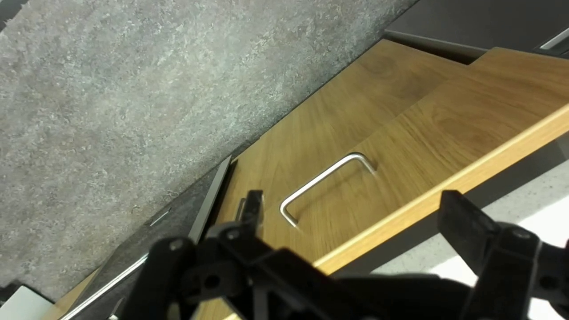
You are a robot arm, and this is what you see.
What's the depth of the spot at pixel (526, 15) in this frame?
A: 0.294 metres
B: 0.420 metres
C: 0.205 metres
B

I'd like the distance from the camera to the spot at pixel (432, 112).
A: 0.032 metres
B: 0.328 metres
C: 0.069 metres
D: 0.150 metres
B

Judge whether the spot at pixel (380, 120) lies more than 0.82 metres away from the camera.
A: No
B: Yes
A

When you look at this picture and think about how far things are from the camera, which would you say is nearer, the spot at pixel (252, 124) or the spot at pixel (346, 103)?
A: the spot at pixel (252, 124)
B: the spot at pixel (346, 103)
B

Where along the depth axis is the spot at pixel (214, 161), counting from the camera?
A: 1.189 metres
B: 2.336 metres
A

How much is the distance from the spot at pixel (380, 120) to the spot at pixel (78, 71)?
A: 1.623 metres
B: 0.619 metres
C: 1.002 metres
C

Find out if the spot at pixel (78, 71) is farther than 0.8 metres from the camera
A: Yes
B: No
A

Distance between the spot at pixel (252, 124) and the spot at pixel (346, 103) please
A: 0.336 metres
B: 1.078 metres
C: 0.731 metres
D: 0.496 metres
D

